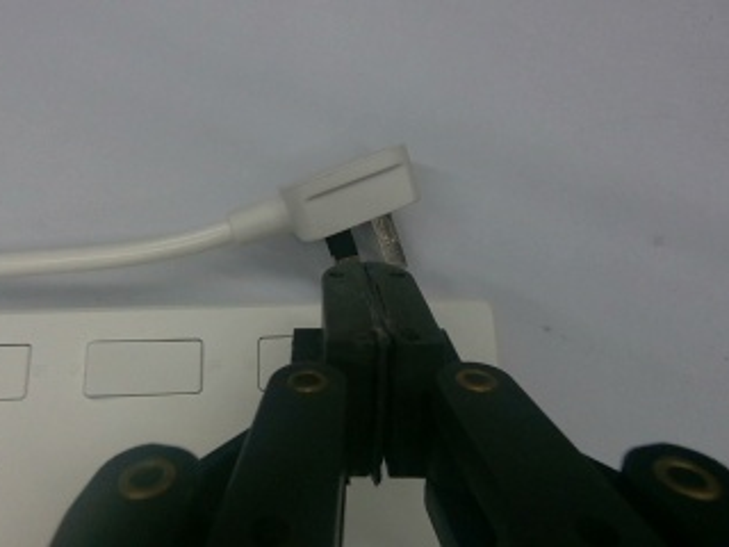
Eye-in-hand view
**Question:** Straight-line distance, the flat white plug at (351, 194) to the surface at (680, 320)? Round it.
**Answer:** 5 inches

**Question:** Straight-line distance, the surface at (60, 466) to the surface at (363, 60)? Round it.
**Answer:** 6 inches

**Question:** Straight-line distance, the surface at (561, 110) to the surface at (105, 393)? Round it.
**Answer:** 7 inches

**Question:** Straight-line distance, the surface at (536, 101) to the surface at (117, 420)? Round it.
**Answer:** 7 inches

